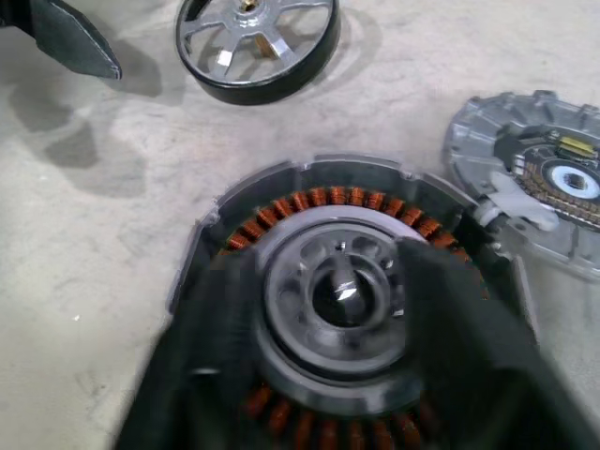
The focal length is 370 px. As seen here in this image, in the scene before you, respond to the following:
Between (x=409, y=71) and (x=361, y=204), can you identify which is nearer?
(x=361, y=204)

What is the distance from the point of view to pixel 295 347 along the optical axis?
0.093 meters

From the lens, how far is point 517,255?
94 millimetres

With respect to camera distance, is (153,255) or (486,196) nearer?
(486,196)

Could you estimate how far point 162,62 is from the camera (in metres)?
0.206

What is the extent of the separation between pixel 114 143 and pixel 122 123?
0.013 metres

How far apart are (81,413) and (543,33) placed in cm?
26.0

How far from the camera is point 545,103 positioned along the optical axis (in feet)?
0.457

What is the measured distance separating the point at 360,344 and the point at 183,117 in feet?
0.463

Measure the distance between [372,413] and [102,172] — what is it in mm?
155

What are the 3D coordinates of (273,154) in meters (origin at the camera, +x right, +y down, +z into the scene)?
(-0.010, -0.031, 0.163)

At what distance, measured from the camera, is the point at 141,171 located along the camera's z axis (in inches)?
6.67

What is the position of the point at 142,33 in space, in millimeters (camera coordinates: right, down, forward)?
(-92, -116, 221)

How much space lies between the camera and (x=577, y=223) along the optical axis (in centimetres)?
10.9

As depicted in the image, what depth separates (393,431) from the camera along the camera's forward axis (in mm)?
86

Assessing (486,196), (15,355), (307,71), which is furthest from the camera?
(307,71)

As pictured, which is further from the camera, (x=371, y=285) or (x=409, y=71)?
(x=409, y=71)

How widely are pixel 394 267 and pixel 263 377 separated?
4.6 cm

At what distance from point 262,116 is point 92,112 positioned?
9.4cm

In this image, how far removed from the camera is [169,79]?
19.8cm

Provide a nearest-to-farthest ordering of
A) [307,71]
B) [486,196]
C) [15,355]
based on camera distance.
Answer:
1. [486,196]
2. [15,355]
3. [307,71]

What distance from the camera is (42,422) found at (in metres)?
0.120

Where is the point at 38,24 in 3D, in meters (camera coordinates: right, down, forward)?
(-0.117, -0.091, 0.166)
